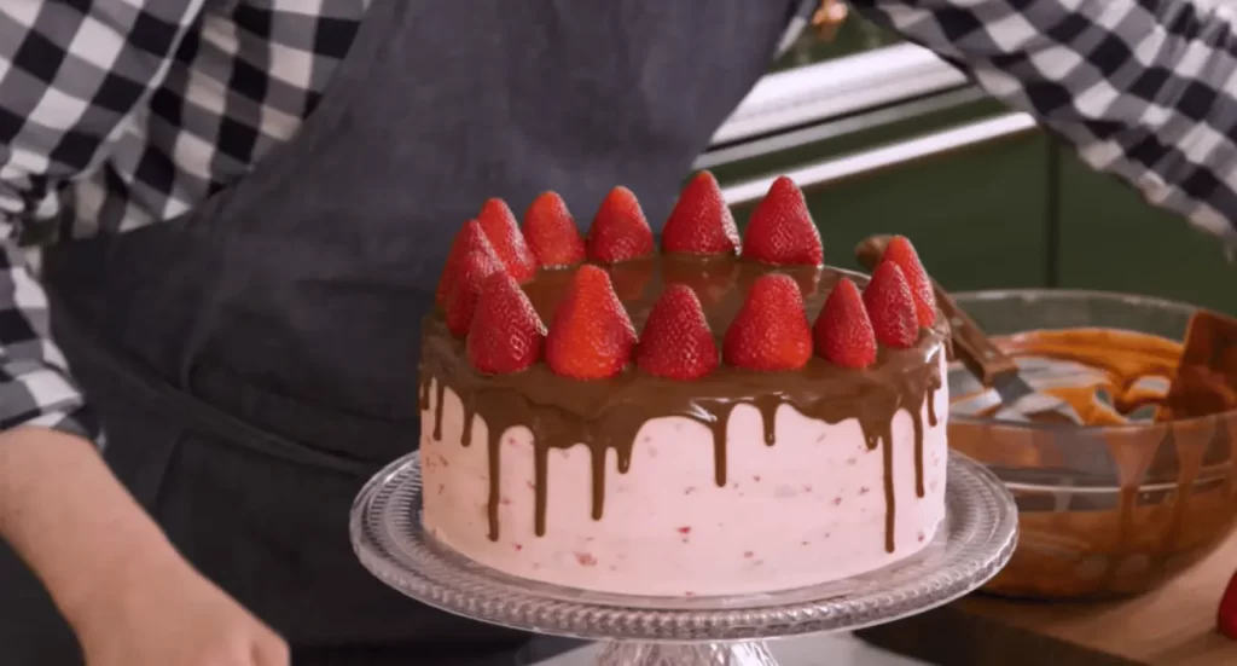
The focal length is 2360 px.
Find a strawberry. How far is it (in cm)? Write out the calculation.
Location: (590, 329)
Edges: (585, 377), (597, 266)
Span in the image = sqrt((597 - 585)^2 + (377 - 266)^2) = 112 px
True span: about 4.4 cm
Depth = focal length * true span / span in the image = 2360 * 4.4 / 112 = 92.7 cm
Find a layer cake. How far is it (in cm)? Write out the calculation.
Location: (679, 399)
Edges: (423, 384), (942, 417)
Span in the image = sqrt((942 - 423)^2 + (417 - 384)^2) = 520 px
True span: about 20.7 cm
Depth = focal length * true span / span in the image = 2360 * 20.7 / 520 = 93.9 cm
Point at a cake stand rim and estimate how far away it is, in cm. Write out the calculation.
Location: (696, 609)
Edges: (373, 574), (1012, 555)
Span in the image = sqrt((1012 - 373)^2 + (574 - 555)^2) = 639 px
True span: about 24.8 cm
Depth = focal length * true span / span in the image = 2360 * 24.8 / 639 = 91.6 cm
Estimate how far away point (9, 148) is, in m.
0.951
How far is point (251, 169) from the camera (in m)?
1.112
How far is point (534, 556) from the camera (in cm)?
94.7
